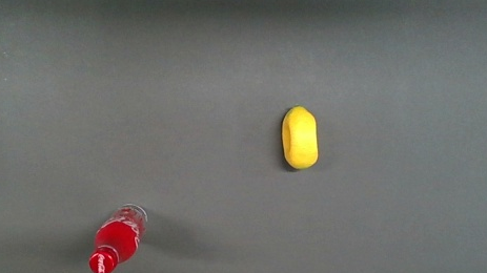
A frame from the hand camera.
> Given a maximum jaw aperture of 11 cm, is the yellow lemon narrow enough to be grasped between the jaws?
Yep
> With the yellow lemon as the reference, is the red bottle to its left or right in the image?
Left
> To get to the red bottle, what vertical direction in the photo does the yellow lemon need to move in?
Down
